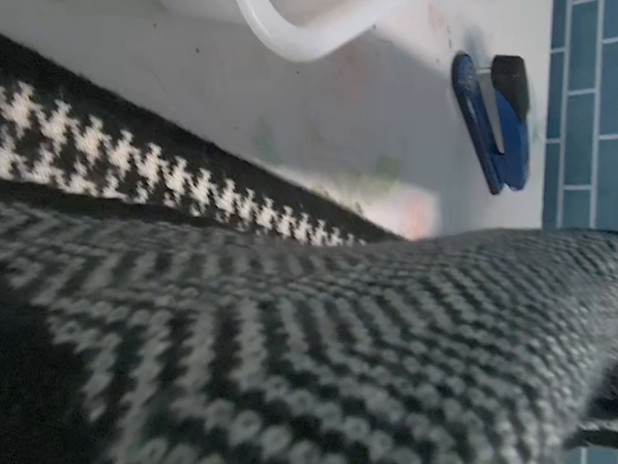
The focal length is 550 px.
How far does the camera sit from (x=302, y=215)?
15.27 inches

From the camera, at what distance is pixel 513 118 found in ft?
1.817

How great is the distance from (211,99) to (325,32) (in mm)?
111

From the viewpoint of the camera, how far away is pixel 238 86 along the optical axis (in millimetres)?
338

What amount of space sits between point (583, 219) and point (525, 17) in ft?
0.857

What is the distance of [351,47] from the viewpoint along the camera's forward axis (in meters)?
0.420

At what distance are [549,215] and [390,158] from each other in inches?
16.37

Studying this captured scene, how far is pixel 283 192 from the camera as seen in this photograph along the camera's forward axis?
0.370m

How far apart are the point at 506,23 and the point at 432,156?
233 millimetres

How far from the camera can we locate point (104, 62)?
269 millimetres

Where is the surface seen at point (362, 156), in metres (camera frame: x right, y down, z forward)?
(0.041, -0.057, 0.438)

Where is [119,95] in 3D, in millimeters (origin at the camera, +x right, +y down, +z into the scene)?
(-100, -67, 276)

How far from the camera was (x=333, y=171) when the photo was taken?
0.413 m

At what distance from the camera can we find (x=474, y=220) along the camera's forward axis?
0.598 meters

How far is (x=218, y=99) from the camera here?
1.071ft

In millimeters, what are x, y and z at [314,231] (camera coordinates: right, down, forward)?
(2, -1, 398)

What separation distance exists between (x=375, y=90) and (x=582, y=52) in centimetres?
45.9

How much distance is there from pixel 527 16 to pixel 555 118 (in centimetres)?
15.6
